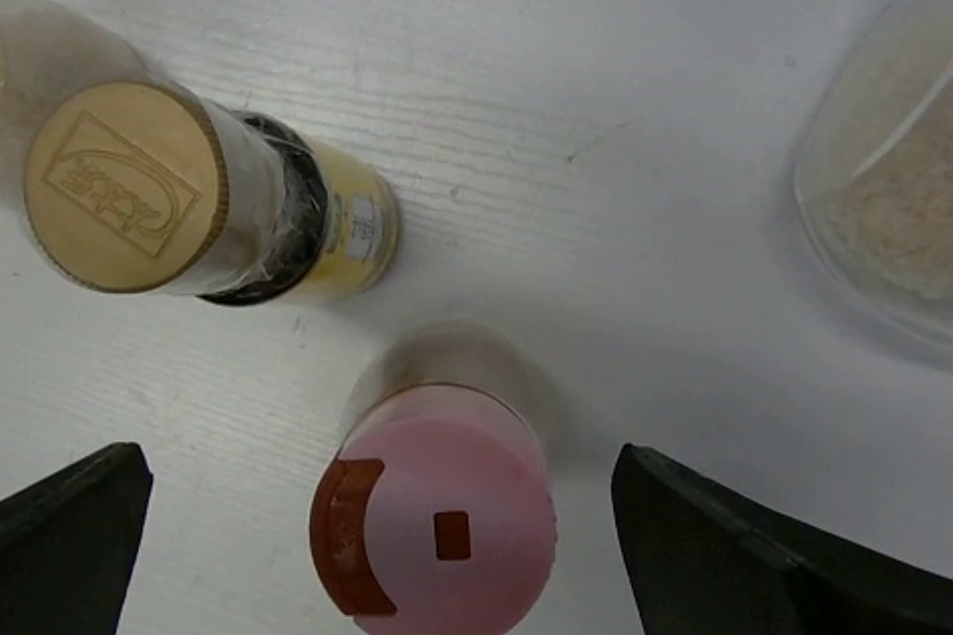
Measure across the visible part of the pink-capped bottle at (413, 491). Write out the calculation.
Physical size: about 4.4 cm
Edges: (314, 502), (548, 477)
Apparent size = sqrt((548 - 314)^2 + (502 - 477)^2) = 235 px
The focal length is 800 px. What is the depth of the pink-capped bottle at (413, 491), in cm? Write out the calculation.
Depth = focal length * physical size / apparent size = 800 * 4.4 / 235 = 15.0 cm
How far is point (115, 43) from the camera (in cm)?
23.8
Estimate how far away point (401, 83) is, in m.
0.242
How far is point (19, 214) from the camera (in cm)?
26.0
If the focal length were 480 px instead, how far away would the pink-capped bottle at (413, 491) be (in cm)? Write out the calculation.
Depth = focal length * physical size / apparent size = 480 * 4.4 / 235 = 9.0 cm
